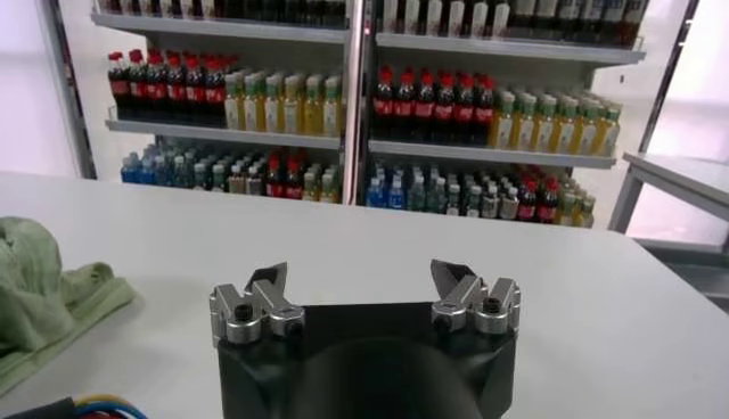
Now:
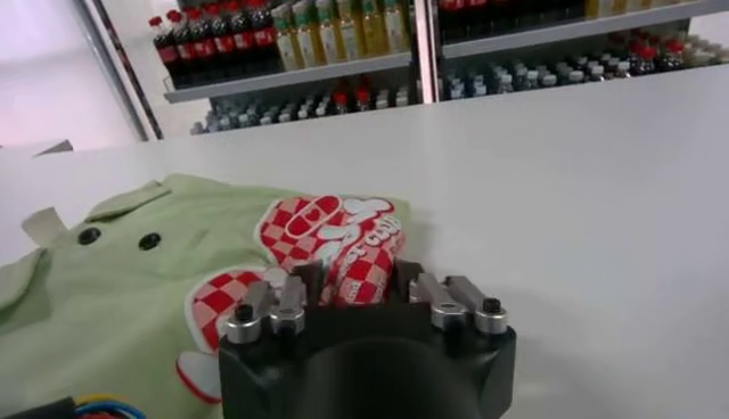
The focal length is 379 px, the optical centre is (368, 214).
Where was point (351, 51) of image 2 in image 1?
[289, 126]
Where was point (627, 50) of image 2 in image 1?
[519, 178]
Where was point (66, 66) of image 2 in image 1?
[16, 66]
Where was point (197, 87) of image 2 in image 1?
[141, 122]
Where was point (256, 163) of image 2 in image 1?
[126, 221]
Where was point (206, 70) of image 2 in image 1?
[154, 110]
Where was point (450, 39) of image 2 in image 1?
[376, 136]
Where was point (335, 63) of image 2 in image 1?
[273, 132]
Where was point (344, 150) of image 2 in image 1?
[200, 227]
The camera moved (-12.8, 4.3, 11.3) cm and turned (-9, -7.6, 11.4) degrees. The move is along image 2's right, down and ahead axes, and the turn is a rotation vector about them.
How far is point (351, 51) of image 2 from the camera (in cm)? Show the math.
Match in image 1: (289, 126)
Lens distortion: small
With the camera's turn undone = (289, 126) rotated by (9, 7.6, -11.4) degrees = (316, 77)
Parallax in x = 316 - 351 = -35 px
Pixels from centre = 316 - 368 = -52 px
Depth = (focal length * move right - pixels from centre * move ahead) / parallax = (379 * (-12.8) - (-52) * 11.3) / (-35) = (-4851.2 - (-587.6)) / (-35) = -4263.6 / (-35) = 121.8 cm
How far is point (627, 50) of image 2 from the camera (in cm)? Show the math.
Match in image 1: (519, 178)
Lens distortion: small
With the camera's turn undone = (519, 178) rotated by (9, 7.6, -11.4) degrees = (570, 74)
Parallax in x = 570 - 627 = -57 px
Pixels from centre = 570 - 368 = 202 px
Depth = (focal length * move right - pixels from centre * move ahead) / parallax = (379 * (-12.8) - 202 * 11.3) / (-57) = (-4851.2 - 2282.6) / (-57) = -7133.8 / (-57) = 125.2 cm
